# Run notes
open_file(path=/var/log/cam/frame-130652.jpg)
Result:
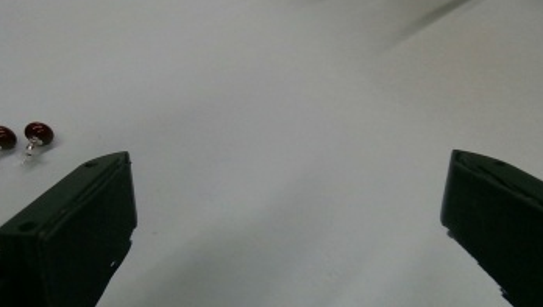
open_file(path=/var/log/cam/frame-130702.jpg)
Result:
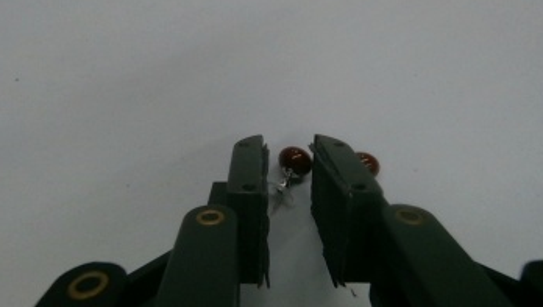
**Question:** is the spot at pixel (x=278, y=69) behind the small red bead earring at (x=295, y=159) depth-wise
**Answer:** yep

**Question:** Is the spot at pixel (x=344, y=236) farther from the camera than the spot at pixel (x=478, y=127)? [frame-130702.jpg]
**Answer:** nope

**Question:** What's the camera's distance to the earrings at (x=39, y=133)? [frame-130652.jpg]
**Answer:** 0.145 m

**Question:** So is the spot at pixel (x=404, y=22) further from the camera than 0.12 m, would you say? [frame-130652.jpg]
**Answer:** yep

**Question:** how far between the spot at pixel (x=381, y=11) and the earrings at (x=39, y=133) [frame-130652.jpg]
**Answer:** 0.258 m

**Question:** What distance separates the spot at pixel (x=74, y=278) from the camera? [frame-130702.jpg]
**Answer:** 0.058 m

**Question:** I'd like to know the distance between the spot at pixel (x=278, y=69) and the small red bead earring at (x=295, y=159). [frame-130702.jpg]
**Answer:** 0.049 m

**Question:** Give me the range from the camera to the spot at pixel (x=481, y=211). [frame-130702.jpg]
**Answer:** 0.117 m

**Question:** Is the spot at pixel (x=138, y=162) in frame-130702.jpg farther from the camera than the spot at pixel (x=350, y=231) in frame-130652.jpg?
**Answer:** nope

